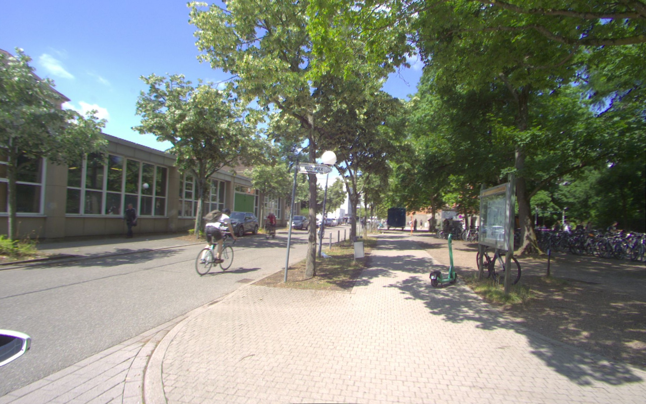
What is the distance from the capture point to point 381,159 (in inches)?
643

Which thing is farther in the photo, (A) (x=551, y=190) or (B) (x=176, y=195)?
(A) (x=551, y=190)

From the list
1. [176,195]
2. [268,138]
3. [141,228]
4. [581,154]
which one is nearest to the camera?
[581,154]

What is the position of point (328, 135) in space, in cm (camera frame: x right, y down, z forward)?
(13, -182, 862)

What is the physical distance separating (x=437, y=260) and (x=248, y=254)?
7.38 meters

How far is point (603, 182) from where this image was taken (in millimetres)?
27453

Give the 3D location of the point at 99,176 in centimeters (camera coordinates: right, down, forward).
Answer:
(-1206, -161, 1775)

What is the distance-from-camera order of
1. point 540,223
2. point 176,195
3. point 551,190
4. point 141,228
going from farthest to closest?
point 540,223 → point 551,190 → point 176,195 → point 141,228

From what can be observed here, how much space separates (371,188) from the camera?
2509 cm

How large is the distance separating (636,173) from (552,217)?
13141mm

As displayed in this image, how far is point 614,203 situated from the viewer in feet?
103

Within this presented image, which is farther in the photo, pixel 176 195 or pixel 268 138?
pixel 176 195

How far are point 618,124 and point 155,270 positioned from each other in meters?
13.7

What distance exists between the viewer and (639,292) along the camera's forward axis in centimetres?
739

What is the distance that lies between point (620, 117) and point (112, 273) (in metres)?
17.0

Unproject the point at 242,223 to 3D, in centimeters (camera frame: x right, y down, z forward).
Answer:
(-549, 103, 2248)

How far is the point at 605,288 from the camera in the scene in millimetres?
7808

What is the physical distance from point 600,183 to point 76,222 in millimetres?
37822

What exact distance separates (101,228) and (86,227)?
0.83 m

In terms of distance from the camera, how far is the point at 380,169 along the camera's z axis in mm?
18501

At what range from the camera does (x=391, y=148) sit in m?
15.2

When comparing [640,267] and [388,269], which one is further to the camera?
[640,267]

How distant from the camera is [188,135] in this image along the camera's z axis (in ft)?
44.8
